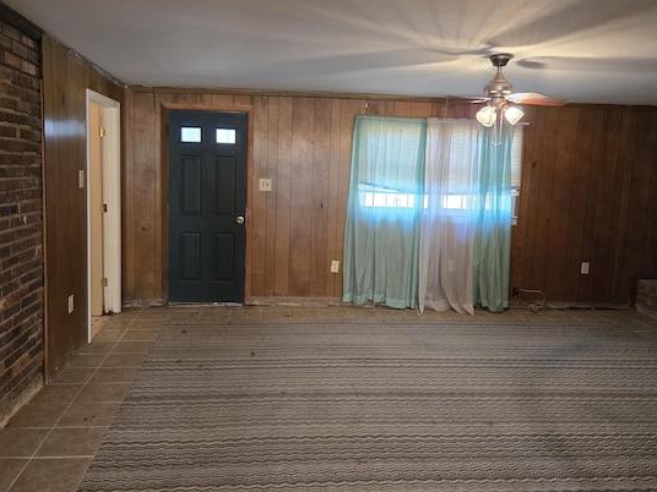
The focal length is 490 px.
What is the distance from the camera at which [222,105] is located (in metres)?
4.57

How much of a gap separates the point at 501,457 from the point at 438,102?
3377mm

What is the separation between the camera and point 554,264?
17.1 feet

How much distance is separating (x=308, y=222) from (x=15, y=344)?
2823mm

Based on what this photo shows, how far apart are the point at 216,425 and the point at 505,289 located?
11.3 ft

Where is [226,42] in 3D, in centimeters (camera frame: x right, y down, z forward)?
(-60, -120, 282)

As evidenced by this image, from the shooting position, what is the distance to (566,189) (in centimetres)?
511

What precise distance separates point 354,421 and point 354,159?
272 centimetres

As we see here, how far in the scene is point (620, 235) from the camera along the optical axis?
5.26 metres

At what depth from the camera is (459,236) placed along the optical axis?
4.90 m

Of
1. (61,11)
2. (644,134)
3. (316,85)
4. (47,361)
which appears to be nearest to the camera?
(61,11)

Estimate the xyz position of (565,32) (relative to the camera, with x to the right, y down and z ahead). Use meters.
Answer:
(1.21, -1.09, 2.52)

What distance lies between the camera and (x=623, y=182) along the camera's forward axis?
17.0 ft

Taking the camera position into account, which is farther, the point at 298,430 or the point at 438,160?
the point at 438,160

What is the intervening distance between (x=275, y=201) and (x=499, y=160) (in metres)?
2.22

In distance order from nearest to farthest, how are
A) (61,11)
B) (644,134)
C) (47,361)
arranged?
1. (61,11)
2. (47,361)
3. (644,134)

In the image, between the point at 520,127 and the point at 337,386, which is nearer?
the point at 337,386

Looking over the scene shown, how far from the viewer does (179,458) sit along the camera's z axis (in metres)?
2.33

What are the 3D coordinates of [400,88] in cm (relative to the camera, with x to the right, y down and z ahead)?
(64, -141, 437)

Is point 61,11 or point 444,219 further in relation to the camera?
point 444,219

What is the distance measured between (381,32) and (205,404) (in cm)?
230

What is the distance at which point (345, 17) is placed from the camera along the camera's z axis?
2.34m

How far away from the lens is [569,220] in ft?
17.0
